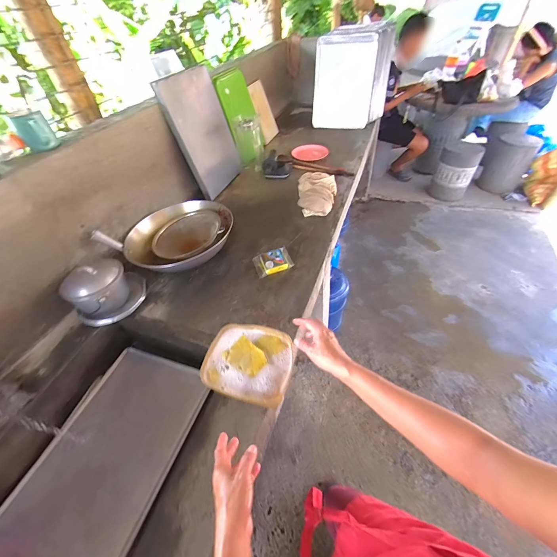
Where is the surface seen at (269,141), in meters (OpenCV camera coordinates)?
(-0.053, -0.776, 1.534)

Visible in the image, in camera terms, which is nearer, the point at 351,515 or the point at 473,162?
the point at 351,515

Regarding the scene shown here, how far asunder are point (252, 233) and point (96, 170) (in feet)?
1.702

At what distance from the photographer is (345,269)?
179.9 cm

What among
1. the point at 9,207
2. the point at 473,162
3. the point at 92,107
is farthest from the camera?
the point at 473,162

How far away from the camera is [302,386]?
1.293 m

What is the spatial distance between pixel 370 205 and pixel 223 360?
72.82 inches

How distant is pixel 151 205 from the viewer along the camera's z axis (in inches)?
39.77

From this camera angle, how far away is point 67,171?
0.730 m

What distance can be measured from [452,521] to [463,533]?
1.59 inches

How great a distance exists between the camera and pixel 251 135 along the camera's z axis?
3.814ft

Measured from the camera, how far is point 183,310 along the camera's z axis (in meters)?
0.818

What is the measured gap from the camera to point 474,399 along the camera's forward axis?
1250 mm

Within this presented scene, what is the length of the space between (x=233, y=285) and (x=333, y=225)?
0.449 metres

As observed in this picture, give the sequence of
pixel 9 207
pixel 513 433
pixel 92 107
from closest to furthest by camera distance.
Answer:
pixel 9 207, pixel 92 107, pixel 513 433

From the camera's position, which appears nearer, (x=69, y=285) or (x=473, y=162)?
(x=69, y=285)

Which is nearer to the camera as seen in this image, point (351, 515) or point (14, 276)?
point (351, 515)

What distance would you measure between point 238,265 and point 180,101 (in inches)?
24.87

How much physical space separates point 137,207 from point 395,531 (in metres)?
1.099

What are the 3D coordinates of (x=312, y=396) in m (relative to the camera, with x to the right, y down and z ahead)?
(0.159, 0.554, 1.277)

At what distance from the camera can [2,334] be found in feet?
2.281

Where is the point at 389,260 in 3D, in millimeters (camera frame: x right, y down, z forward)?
(745, -124, 1827)

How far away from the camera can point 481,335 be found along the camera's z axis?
1409 mm
